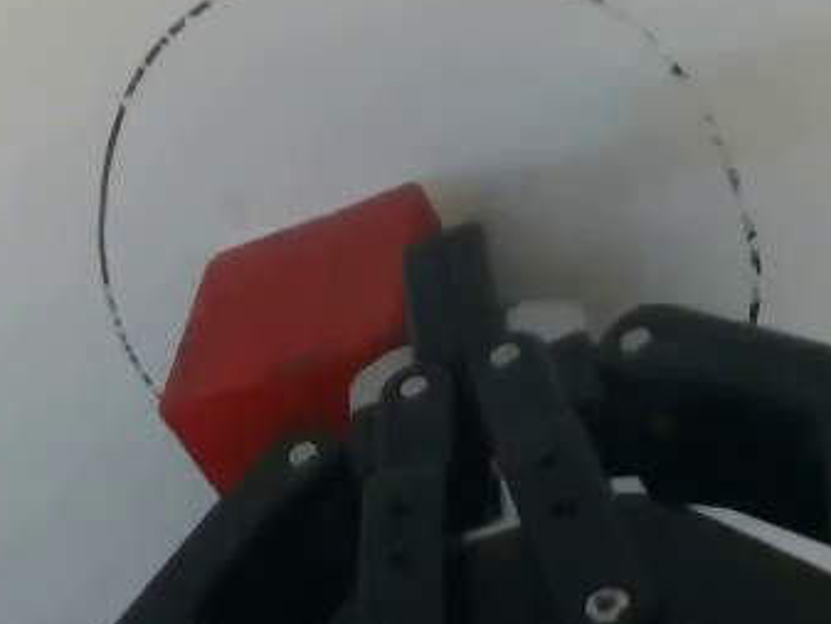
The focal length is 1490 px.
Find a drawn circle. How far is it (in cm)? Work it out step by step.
Position in the image: (341, 75)
Edge pixels: (99, 189), (705, 109)
Size in pixels = √((705 − 99)² + (189 − 109)²) = 611 px
True size ≈ 11.8 cm
Distance from the camera = focal length × true size / size in pixels = 1490 × 11.8 / 611 = 28.8 cm
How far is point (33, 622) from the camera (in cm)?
41.3
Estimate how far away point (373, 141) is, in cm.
28.6
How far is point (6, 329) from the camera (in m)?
0.336
